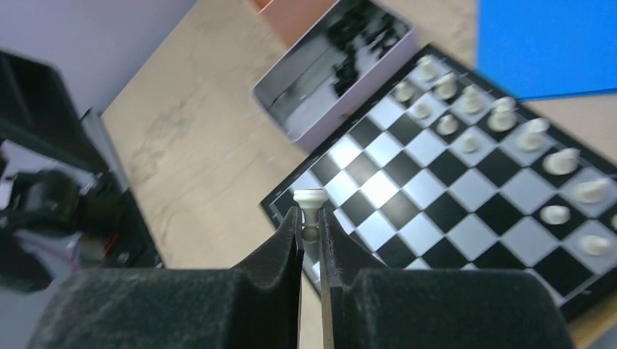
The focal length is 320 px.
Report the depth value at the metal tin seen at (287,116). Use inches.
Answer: 17.3 inches
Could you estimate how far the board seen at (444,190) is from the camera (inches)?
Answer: 12.2 inches
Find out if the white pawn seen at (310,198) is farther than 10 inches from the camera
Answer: nope
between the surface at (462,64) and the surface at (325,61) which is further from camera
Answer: the surface at (325,61)
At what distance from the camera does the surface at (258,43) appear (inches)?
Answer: 20.1 inches
